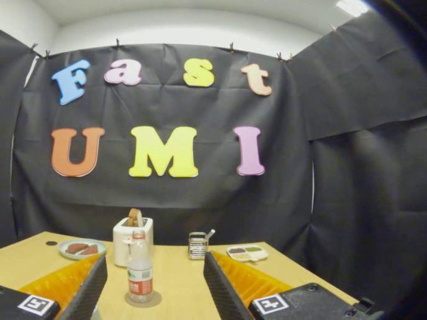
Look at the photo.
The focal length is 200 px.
[request] Work out which of the plate at (70, 251) and the white dish at (246, 251) is closer to the camera.
[reply] plate
[request] How far away from the viewer does the small metal rack at (198, 245) sit? [centimeters] Round it. Just the number.
[reply] 70
[request] How far away from the viewer does the spot at (72, 102) sit? [centimeters] Round it. Just the number.
[reply] 95
[request] What distance separates the round coaster at (155, 300) from the camera? [centimeters] Round it. Just the number.
[reply] 35
[request] What is the distance between the camera and the spot at (151, 227)? [centimeters] Round it. Just the number.
[reply] 64
[request] Give me the direct distance from the white dish at (246, 251) to the small metal rack at (198, 245). [centimeters] Round it. Just the number.
[reply] 21
